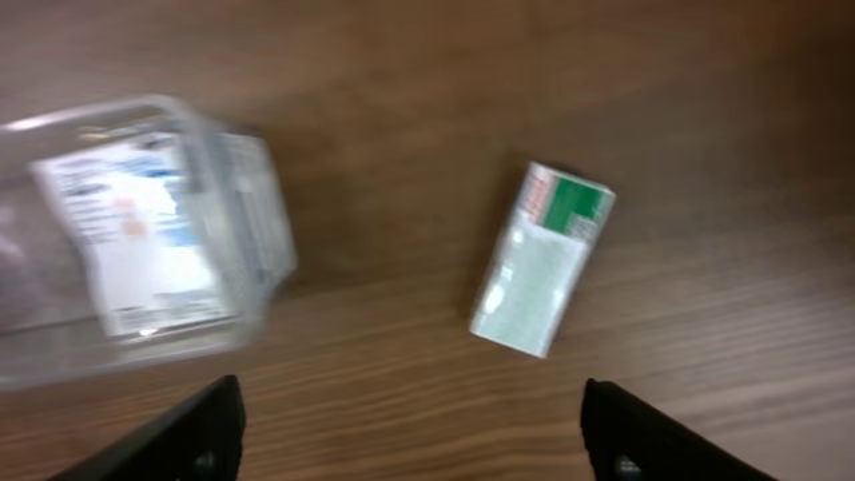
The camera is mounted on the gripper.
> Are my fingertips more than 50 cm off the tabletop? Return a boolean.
False
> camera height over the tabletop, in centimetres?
The camera is at 30.0 cm.
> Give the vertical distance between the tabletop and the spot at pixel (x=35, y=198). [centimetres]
Its height is 0.0 cm.
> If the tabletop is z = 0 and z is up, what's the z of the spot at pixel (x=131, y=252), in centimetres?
Its height is 7.4 cm.
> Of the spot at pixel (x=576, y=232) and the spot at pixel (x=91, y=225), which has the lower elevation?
The spot at pixel (x=576, y=232) is lower.
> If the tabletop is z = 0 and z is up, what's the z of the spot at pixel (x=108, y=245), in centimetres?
Its height is 7.4 cm.
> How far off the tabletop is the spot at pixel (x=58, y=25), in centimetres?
It's 0.0 cm up.
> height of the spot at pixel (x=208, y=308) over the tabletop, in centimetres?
Its height is 6.7 cm.
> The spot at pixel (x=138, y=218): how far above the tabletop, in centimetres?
It's 7.6 cm up.
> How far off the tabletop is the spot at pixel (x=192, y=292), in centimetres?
It's 6.9 cm up.
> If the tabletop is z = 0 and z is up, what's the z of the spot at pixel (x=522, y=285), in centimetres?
Its height is 2.4 cm.
